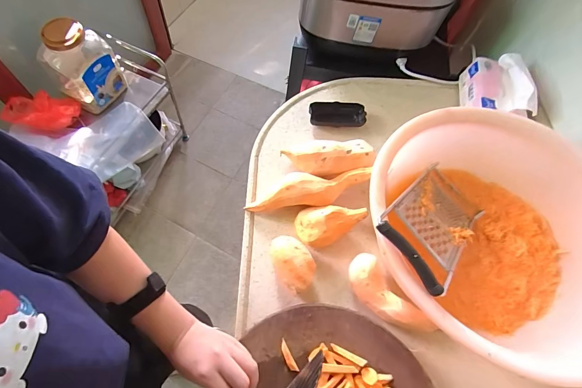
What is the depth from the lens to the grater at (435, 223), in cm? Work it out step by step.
Opposite edges: (381, 213), (450, 282)
True span parallel to the image plane ≈ 14.6 cm
Apparent span = √((450 − 381)² + (282 − 213)²) = 98 px
Focal length ≈ 320 px
Distance = focal length × true span ÷ apparent span = 320 × 14.6 ÷ 98 = 47.7 cm
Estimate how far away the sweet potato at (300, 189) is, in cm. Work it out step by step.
Opposite edges: (245, 208), (370, 167)
True span parallel to the image plane ≈ 22.6 cm
Apparent span = √((370 − 245)² + (208 − 167)²) = 132 px
Distance = focal length × true span ÷ apparent span = 320 × 22.6 ÷ 132 = 54.8 cm
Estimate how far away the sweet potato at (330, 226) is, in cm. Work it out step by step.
Opposite edges: (294, 222), (367, 214)
True span parallel to the image plane ≈ 12.2 cm
Apparent span = √((367 − 294)² + (222 − 214)²) = 73 px
Distance = focal length × true span ÷ apparent span = 320 × 12.2 ÷ 73 = 53.5 cm
